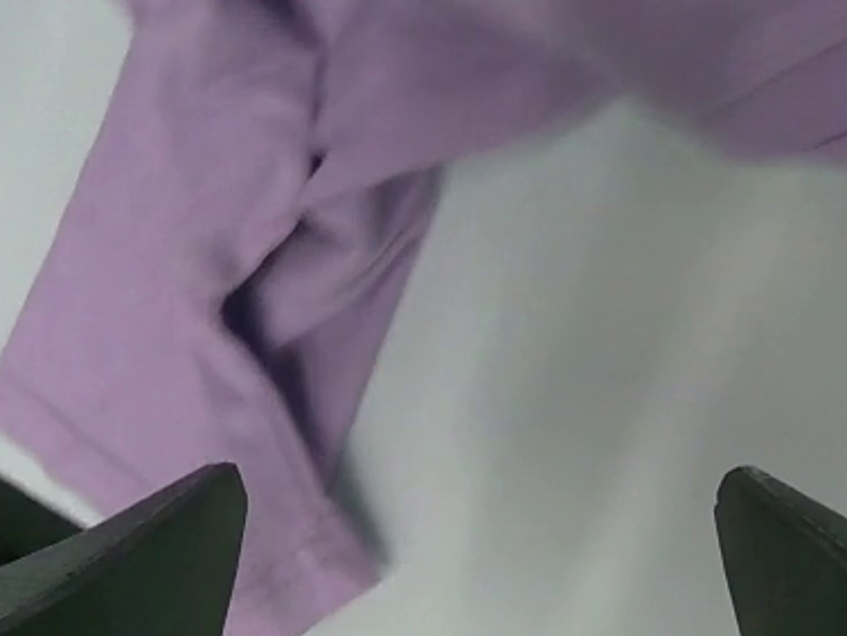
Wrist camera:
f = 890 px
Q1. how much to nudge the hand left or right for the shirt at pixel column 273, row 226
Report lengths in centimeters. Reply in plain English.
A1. 5.9 cm left to line up with the shirt at pixel column 273, row 226.

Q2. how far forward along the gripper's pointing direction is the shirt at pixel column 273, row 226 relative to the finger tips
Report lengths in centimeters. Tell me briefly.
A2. 11.8 cm ahead.

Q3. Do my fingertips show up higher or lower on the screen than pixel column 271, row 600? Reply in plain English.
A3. The fingertips are higher in the photo.

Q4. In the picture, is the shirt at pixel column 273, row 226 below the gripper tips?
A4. No.

